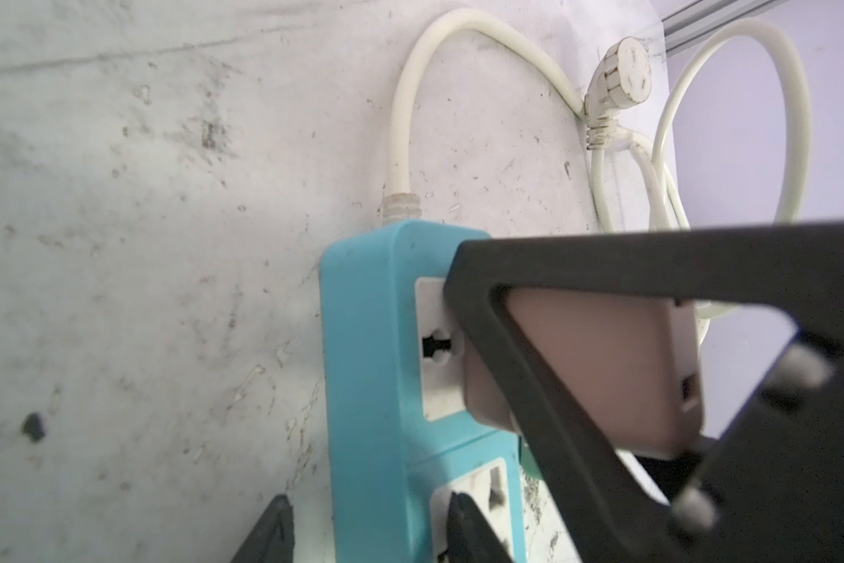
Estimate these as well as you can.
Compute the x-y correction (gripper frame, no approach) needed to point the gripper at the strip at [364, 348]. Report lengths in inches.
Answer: Move 0.1 inches left and 1.3 inches up.
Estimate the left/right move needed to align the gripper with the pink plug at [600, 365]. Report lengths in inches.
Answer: Something like 1.8 inches right.
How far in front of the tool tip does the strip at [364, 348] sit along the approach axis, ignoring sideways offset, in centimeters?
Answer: Something like 2.1 centimeters.
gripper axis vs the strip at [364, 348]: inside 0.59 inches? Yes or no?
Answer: No
